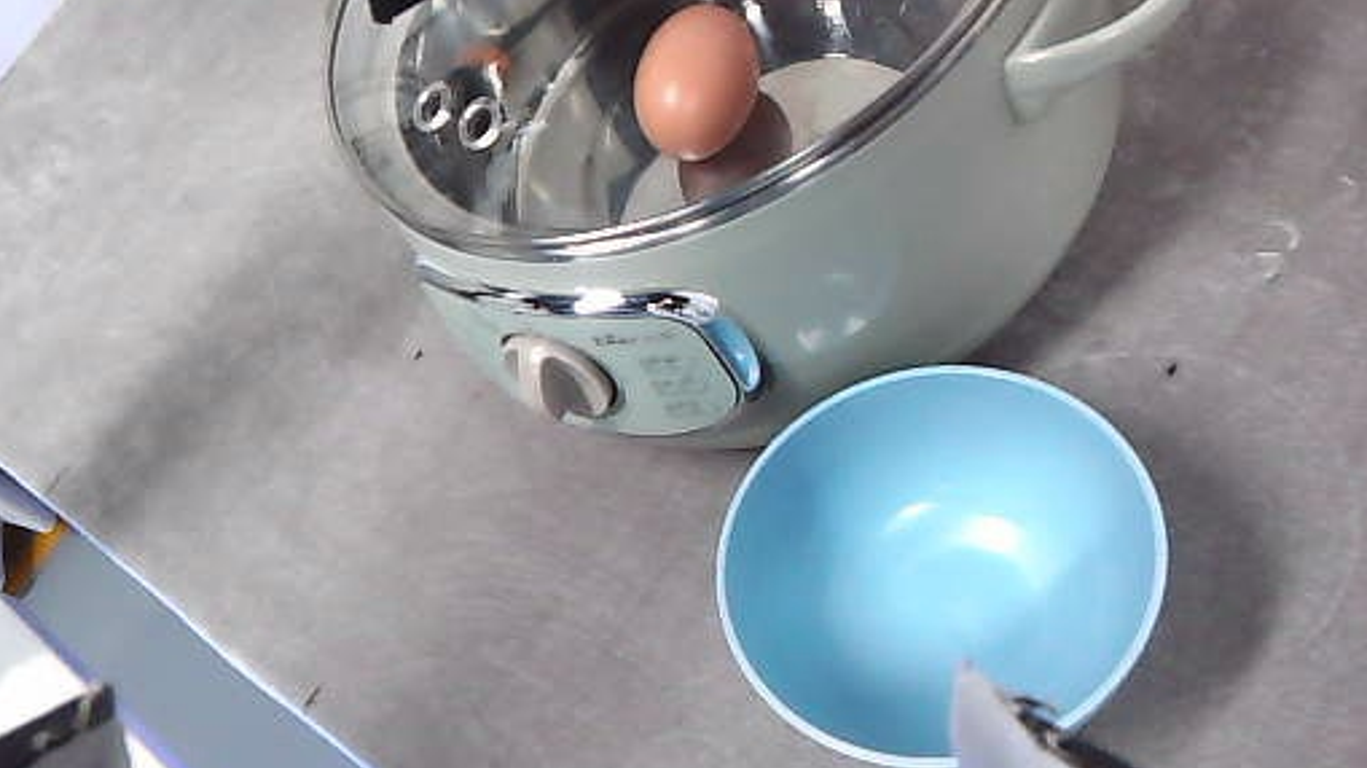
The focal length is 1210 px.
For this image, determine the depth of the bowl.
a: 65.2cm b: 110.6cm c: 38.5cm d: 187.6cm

c: 38.5cm

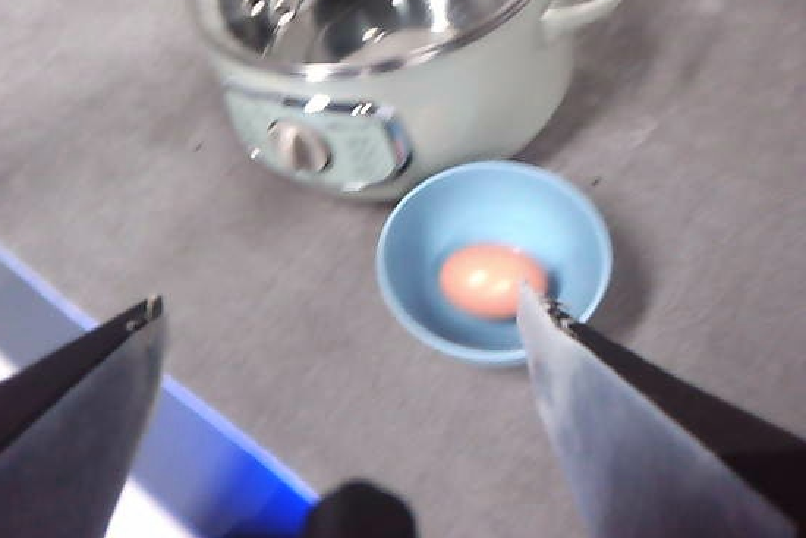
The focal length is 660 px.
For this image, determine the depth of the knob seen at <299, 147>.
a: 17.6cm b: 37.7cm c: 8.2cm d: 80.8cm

b: 37.7cm

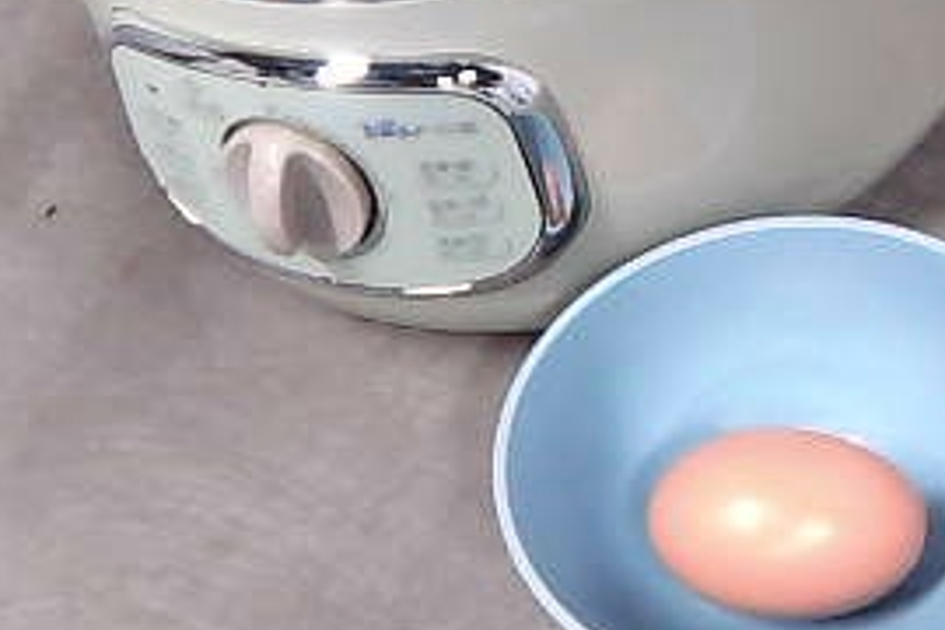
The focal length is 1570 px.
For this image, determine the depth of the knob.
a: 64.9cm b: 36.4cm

b: 36.4cm

